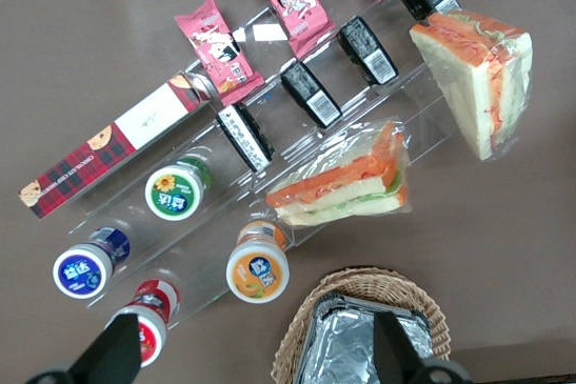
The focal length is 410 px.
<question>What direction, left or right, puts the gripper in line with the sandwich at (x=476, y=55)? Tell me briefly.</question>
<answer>Right.</answer>
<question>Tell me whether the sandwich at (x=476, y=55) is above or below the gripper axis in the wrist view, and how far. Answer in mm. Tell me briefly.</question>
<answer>Estimate: 127 mm up.</answer>
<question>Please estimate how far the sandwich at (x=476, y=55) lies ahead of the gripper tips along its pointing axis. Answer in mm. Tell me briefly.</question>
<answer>176 mm more.</answer>
